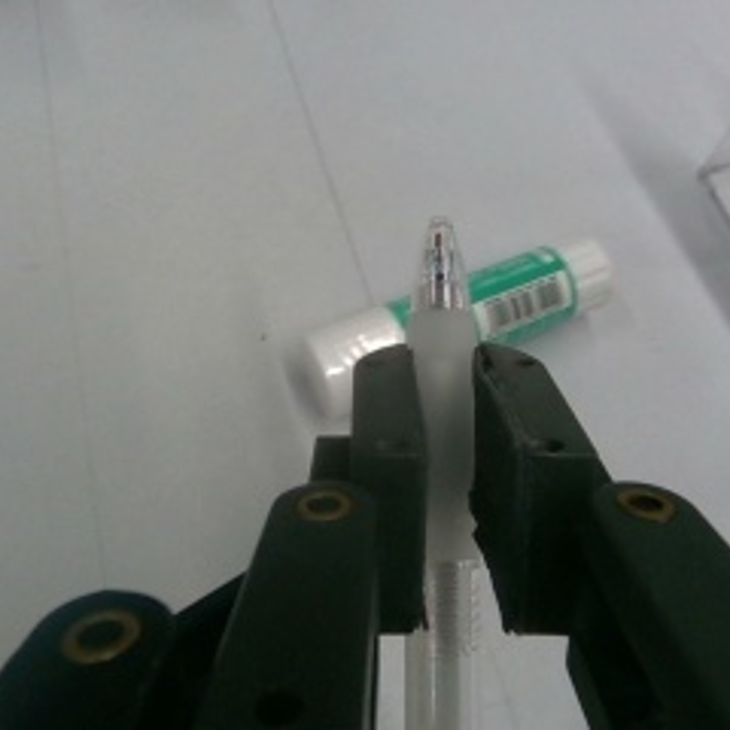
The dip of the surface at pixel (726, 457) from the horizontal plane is 0°.
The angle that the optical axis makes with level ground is 64°.
